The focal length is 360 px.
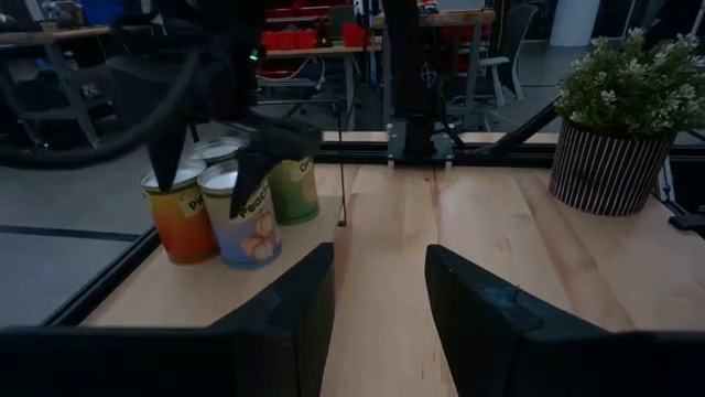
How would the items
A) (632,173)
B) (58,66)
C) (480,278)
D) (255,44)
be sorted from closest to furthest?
(480,278) → (255,44) → (632,173) → (58,66)

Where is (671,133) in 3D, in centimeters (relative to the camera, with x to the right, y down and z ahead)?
(39.1, -8.5, 43.6)

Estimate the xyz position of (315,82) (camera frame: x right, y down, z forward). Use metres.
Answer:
(-0.410, -1.255, 3.713)

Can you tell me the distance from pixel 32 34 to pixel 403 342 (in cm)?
394.0

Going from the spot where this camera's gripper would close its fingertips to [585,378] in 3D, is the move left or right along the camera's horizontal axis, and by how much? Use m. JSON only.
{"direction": "right", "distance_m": 0.019}

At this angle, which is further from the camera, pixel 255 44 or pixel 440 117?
pixel 440 117

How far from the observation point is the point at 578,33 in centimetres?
440.8

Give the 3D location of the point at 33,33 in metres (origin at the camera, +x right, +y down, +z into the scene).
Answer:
(-2.632, -1.385, 2.901)

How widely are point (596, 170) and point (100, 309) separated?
0.64 m

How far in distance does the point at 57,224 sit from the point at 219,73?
270.3cm

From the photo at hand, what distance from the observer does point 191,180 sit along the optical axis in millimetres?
354

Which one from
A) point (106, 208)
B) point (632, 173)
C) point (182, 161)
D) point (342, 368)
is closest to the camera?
point (342, 368)

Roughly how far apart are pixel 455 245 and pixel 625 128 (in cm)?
25.6

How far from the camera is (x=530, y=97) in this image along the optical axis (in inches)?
129.81

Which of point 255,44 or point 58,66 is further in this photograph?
point 58,66

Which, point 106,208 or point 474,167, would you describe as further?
point 106,208

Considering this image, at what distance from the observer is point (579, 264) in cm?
41.9

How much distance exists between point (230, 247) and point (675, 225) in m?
0.57

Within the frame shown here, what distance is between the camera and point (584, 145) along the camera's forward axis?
48.0 cm

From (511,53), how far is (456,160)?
2.69m

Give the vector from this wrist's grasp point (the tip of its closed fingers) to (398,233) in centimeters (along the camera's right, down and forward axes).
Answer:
(4.9, 2.3, 38.2)

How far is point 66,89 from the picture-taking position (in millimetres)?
3174

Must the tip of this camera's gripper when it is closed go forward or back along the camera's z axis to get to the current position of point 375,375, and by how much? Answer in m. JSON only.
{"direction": "forward", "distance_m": 0.199}

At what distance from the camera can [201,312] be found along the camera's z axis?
1.059 ft

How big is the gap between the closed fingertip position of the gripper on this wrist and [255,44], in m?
0.23

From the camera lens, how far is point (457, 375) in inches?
3.32

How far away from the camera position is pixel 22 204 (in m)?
2.52
